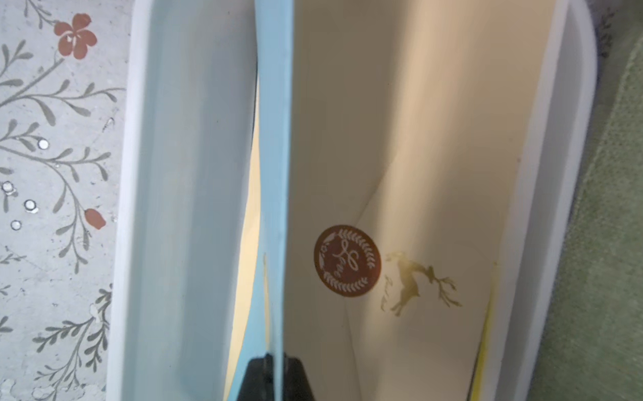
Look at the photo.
Which is closer to the camera if you compare the cream envelope at (x=424, y=97) and the point at (x=151, y=115)? Answer: the point at (x=151, y=115)
What's the distance from my viewpoint to the point at (x=118, y=24), in cm? Answer: about 14.8 centimetres
What's the spatial distance between the cream envelope at (x=424, y=97) and the point at (x=344, y=281), in cm? Answer: about 7.6 centimetres
the depth at the point at (x=415, y=272), in cm? Answer: about 14.6 centimetres
If I'm looking through this camera, how far away is the point at (x=85, y=74), in cm? Answer: about 14.8 centimetres
